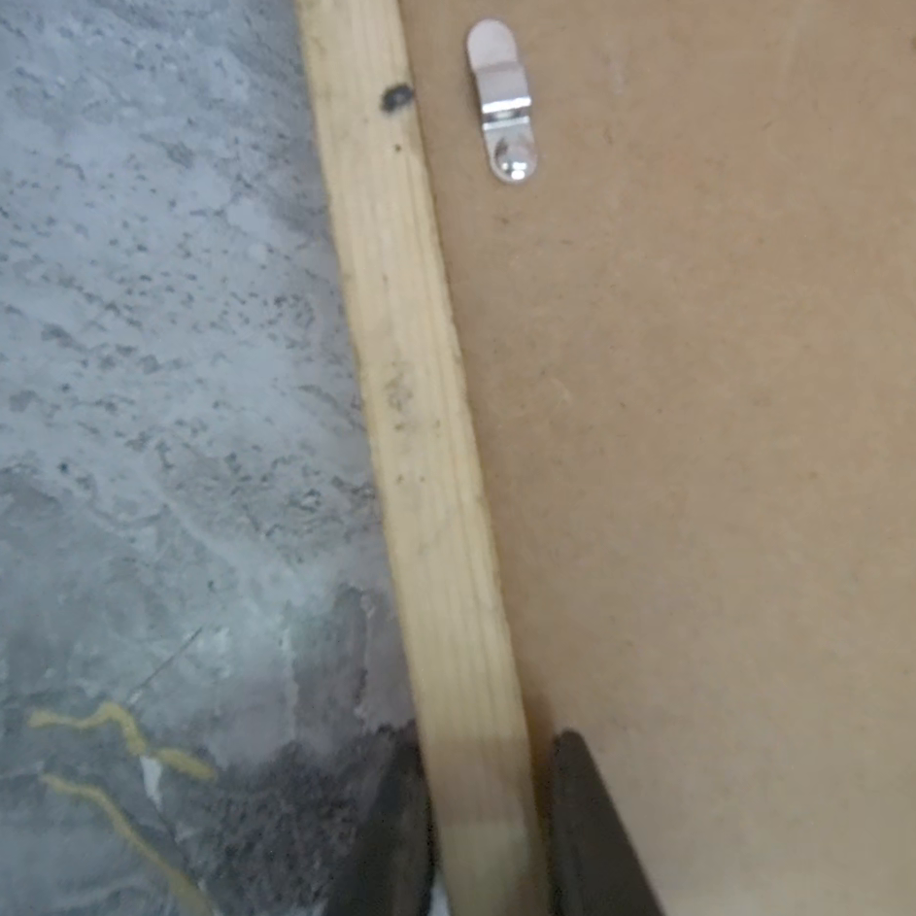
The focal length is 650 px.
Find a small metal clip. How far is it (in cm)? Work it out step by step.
Position in the image: (503, 90)
Endpoints: (489, 19), (519, 182)
Span in the image = √((519 - 489)² + (182 - 19)²) = 166 px
Actual span ≈ 2.5 cm
Depth = focal length × actual span / span in the image = 650 × 2.5 / 166 = 9.8 cm
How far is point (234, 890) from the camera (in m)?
0.101
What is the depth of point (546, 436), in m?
0.104
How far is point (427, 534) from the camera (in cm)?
8.8
